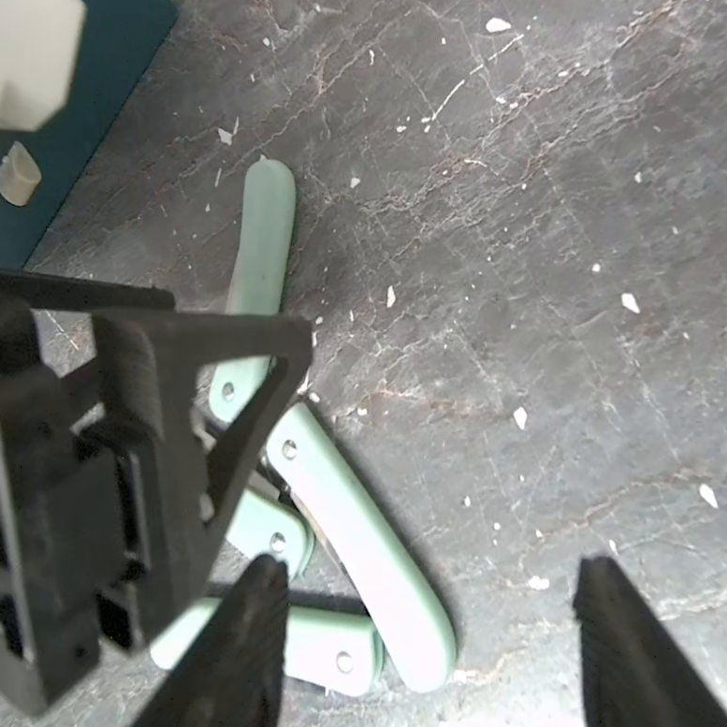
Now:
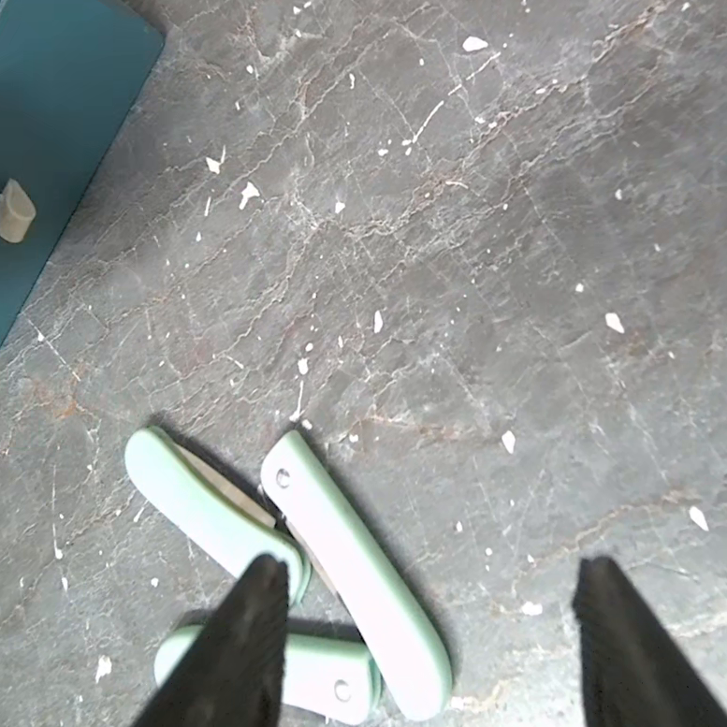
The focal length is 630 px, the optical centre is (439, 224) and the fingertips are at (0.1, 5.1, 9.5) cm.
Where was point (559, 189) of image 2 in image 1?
[579, 170]
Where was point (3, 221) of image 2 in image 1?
[8, 183]
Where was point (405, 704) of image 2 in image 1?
[408, 676]
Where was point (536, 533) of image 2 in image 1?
[545, 508]
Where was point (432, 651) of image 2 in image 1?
[437, 624]
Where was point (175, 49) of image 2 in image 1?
[189, 19]
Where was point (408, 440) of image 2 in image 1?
[418, 414]
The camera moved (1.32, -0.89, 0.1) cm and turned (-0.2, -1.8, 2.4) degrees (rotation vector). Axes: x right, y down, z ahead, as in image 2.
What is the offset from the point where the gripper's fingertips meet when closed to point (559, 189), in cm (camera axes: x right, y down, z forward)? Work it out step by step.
Match in image 1: (579, 170)
Lens distortion: small
Corrected for the turn = (579, 170) rotated by (0.2, 1.8, -2.4) degrees = (598, 161)
Disparity in x = 598 - 559 = 39 px
Pixels from centre = 598 - 439 = 159 px
Depth = (focal length * move right - pixels from centre * move ahead) / disparity = (630 * 1.32 - 159 * 0.1) / 39 = (831.6 - 15.9) / 39 = 815.7 / 39 = 20.9 cm
Right of the camera = (x - centre x) * depth / focal length = (559 - 439) * 20.9 / 630 = 4.0 cm
Down from the camera = (y - centre y) * depth / focal length = (189 - 224) * 20.9 / 630 = -1.2 cm
Offset = (right, down, depth) - fingertips = (4.0, -1.2, 20.9) - (0.1, 5.1, 9.5) = (3.9, -6.3, 11.4) cm
Between the fingers? no
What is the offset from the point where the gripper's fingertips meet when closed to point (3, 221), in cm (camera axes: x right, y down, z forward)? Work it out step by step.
Match in image 1: (8, 183)
Lens distortion: small
Corrected for the turn = (8, 183) rotated by (0.2, 1.8, -2.4) degrees = (35, 199)
Disparity in x = 35 - 3 = 32 px
Pixels from centre = 35 - 439 = -404 px
Depth = (focal length * move right - pixels from centre * move ahead) / disparity = (630 * 1.32 - (-404) * 0.1) / 32 = (831.6 - (-40.4)) / 32 = 872 / 32 = 27.2 cm
Right of the camera = (x - centre x) * depth / focal length = (3 - 439) * 27.2 / 630 = -18.8 cm
Down from the camera = (y - centre y) * depth / focal length = (221 - 224) * 27.2 / 630 = -0.1 cm
Offset = (right, down, depth) - fingertips = (-18.8, -0.1, 27.2) - (0.1, 5.1, 9.5) = (-18.9, -5.2, 17.7) cm
Between the fingers? no
